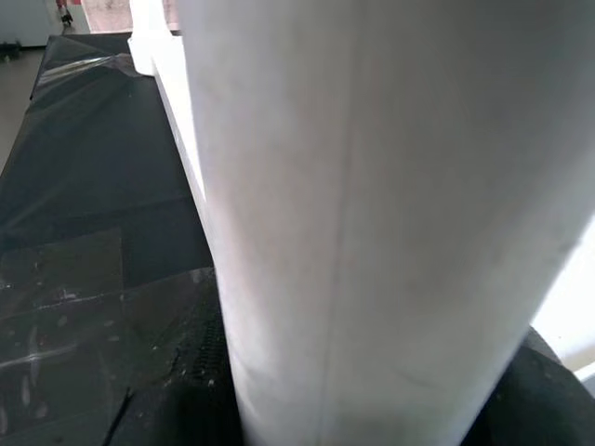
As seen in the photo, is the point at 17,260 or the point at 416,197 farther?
the point at 17,260

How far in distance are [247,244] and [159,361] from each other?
1.38 inches

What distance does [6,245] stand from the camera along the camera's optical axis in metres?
0.188

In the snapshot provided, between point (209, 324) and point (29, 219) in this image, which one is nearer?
point (209, 324)

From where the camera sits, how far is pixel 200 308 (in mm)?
68

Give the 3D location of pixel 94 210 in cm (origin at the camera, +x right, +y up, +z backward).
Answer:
(-11.7, 0.7, -21.4)

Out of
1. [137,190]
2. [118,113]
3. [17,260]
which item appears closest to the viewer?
[17,260]

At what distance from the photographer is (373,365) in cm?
4.7

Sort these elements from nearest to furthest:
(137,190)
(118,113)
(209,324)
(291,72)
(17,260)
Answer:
(291,72)
(209,324)
(17,260)
(137,190)
(118,113)

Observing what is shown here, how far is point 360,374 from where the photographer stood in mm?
48

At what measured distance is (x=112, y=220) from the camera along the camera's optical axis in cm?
20.8

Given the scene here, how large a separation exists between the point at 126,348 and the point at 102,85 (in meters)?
0.313

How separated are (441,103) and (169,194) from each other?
21.8 centimetres

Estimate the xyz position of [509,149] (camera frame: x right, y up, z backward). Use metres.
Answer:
(0.020, 0.007, -0.036)

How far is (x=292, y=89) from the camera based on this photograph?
0.120ft

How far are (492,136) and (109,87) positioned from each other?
0.408 meters

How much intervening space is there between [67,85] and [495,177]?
0.429 meters

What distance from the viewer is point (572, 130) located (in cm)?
3.6

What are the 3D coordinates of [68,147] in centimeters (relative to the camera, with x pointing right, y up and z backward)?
(-16.5, 5.3, -26.6)

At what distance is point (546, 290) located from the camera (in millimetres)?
49

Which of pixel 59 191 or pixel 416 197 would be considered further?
pixel 59 191

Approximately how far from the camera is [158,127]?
1.007ft
